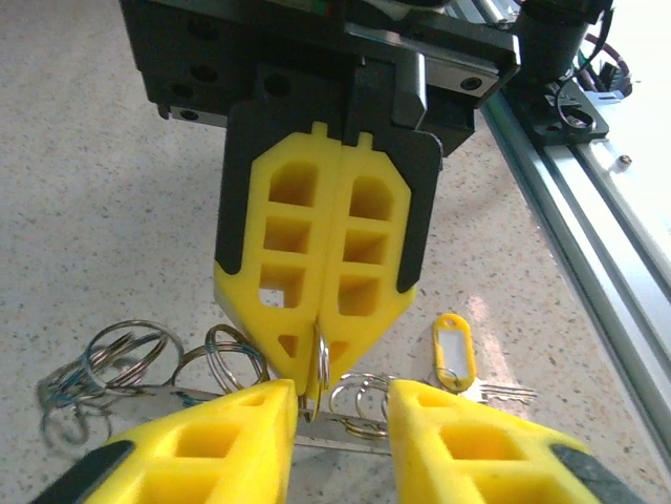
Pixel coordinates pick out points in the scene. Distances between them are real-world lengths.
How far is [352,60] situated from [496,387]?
0.202m

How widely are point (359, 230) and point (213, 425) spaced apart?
5.3cm

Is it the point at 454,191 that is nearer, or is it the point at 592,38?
the point at 454,191

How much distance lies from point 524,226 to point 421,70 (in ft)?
0.765

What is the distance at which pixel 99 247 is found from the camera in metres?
0.288

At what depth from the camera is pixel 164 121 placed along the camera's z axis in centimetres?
37.0

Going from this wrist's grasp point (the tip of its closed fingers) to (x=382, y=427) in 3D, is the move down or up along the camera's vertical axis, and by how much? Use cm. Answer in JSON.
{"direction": "down", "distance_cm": 5.6}

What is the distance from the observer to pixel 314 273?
9.8cm

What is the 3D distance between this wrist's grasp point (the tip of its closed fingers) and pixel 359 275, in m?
0.030

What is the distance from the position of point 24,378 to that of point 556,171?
1.320 ft

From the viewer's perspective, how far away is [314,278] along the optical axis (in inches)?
3.85

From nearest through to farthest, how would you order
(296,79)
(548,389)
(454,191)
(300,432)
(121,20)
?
(296,79), (300,432), (548,389), (454,191), (121,20)

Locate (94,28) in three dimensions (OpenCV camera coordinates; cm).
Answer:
(-27.9, -25.8, 46.8)

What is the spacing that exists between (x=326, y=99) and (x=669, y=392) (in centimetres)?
26.0

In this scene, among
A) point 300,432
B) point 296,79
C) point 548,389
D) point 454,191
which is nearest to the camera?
point 296,79

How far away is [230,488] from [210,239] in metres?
0.254

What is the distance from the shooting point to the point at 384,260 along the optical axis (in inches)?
4.02

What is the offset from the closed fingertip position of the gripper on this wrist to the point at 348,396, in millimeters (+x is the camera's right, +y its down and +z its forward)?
(6, 46, 134)

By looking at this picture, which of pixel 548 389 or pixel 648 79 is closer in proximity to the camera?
pixel 548 389

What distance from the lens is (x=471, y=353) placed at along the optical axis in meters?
0.239

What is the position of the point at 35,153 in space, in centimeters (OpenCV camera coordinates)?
(-25.6, -8.3, 34.4)

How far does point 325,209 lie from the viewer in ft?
0.316

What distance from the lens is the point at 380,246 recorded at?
4.09 inches

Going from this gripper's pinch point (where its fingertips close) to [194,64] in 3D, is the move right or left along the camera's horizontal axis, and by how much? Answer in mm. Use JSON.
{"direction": "left", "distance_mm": 36}

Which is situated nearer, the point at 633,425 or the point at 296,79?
the point at 296,79

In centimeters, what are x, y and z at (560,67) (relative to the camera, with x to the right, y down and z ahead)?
(20.5, -16.7, 36.9)

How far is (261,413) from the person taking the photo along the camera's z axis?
0.073m
